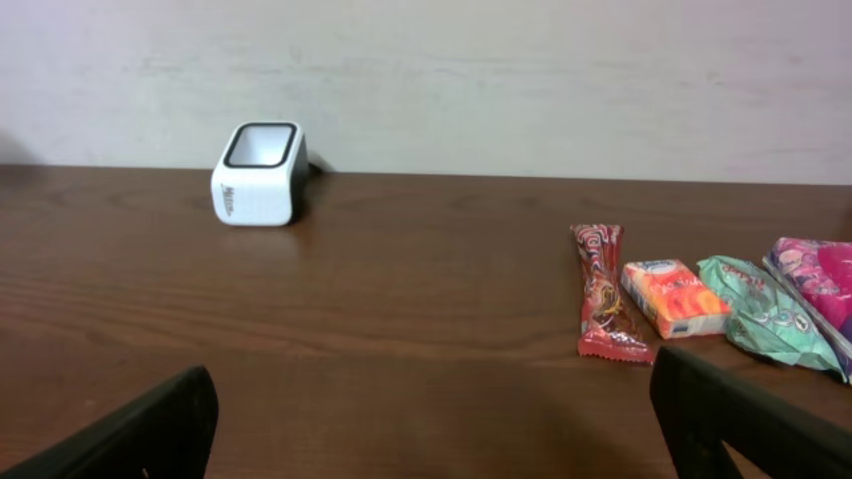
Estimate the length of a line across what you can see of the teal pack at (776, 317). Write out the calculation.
Real size ≈ 4.9 cm
Endpoints: (745, 349), (794, 300)
Size in pixels = √((794 − 745)² + (349 − 300)²) = 69 px
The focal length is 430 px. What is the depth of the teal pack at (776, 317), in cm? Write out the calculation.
Distance = focal length × real size / size in pixels = 430 × 4.9 / 69 = 30.5 cm
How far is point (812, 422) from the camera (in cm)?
6.2
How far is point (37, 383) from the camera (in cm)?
29.8
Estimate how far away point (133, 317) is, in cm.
35.7
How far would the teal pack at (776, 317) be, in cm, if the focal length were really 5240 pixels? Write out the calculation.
Distance = focal length × real size / size in pixels = 5240 × 4.9 / 69 = 372.1 cm
